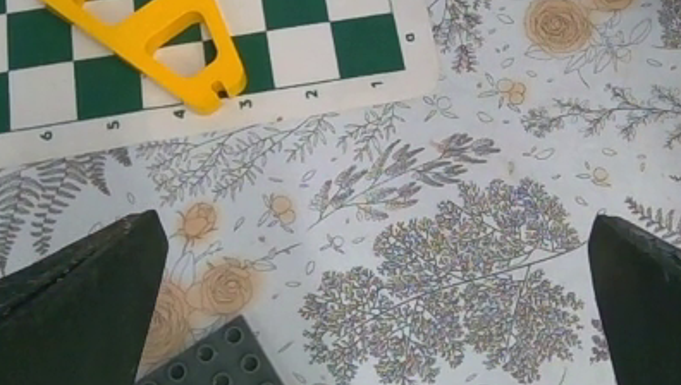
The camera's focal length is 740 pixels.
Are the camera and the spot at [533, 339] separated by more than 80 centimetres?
No

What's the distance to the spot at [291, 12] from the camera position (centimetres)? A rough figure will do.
43 centimetres

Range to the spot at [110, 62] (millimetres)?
424 millimetres

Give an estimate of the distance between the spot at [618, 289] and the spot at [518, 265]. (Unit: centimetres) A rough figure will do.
26 centimetres

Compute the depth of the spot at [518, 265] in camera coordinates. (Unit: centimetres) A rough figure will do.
39 centimetres

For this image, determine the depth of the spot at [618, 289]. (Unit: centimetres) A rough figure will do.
13 centimetres

